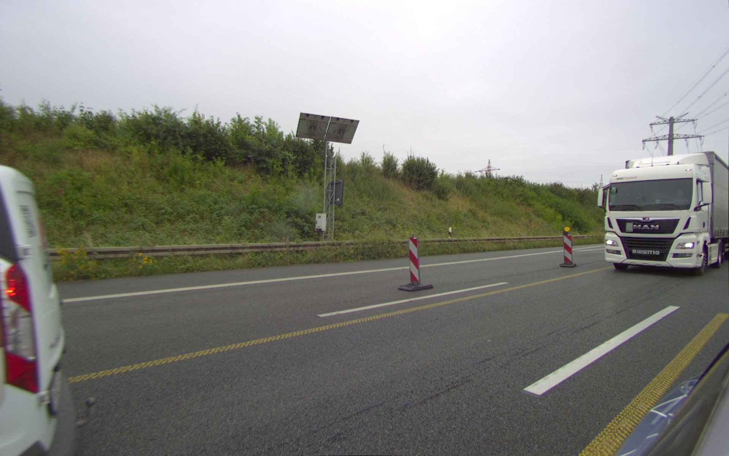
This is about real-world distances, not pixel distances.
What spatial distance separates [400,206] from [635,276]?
58.1 ft

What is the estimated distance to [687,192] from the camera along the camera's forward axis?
12.1 meters

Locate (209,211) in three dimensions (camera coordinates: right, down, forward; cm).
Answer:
(-673, -53, 1685)

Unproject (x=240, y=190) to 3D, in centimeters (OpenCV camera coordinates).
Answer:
(-636, -171, 2009)

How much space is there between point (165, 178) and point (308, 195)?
6.93m

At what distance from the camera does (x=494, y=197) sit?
41.0 m

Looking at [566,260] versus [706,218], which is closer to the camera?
[706,218]

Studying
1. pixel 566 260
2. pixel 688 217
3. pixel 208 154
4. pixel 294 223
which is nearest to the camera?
pixel 688 217

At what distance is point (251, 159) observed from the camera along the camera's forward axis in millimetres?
23689

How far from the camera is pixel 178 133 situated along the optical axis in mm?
20141

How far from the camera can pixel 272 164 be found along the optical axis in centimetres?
2449

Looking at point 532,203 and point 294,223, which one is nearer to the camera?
point 294,223

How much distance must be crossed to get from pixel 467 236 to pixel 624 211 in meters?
12.7

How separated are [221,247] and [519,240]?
67.5 feet

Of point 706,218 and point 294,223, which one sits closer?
point 706,218

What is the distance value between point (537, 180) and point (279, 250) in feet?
149

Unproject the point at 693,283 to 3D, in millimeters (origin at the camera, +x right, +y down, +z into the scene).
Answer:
(8787, 1509, 9920)

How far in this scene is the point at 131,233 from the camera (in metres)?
11.7

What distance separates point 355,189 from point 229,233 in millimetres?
13202

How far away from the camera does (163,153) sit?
19426 mm

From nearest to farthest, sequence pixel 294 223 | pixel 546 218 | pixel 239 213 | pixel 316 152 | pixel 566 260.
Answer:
pixel 566 260 < pixel 239 213 < pixel 294 223 < pixel 316 152 < pixel 546 218

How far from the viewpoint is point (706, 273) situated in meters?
12.0

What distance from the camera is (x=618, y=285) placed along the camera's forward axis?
9.48 metres
